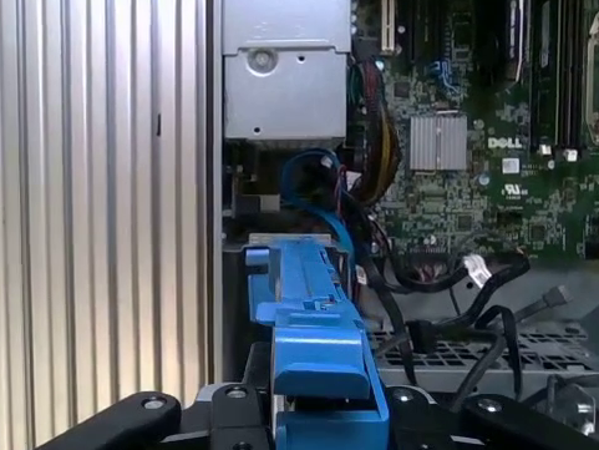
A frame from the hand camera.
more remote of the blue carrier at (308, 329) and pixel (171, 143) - pixel (171, 143)
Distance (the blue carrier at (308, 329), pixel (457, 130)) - 0.312 m
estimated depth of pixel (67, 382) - 0.429 m
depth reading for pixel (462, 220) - 0.402 m
